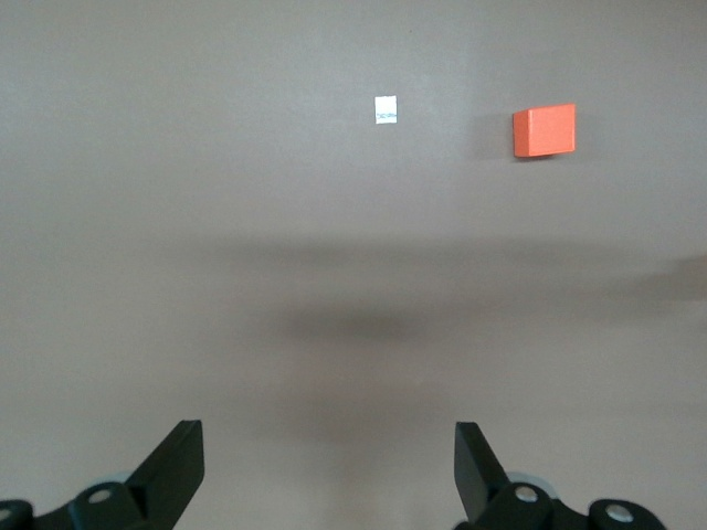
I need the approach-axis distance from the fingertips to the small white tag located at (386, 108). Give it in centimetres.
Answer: 34.1 centimetres
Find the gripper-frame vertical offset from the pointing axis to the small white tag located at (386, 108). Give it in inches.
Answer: 8.5 inches up
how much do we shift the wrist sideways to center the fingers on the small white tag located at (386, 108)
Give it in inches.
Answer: 1.7 inches right
